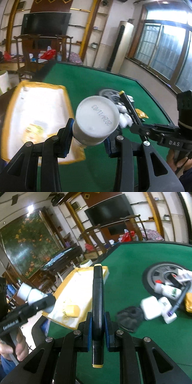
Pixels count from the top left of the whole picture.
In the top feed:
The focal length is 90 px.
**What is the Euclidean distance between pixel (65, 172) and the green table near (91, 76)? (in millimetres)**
approximately 564 millimetres

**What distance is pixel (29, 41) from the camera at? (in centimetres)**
approximately 153.7 centimetres

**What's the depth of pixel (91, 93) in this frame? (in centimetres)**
approximately 44.7 centimetres

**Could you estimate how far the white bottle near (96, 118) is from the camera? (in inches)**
approximately 2.5 inches

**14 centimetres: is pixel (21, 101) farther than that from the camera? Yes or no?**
yes

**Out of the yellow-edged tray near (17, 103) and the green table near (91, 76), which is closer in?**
the yellow-edged tray

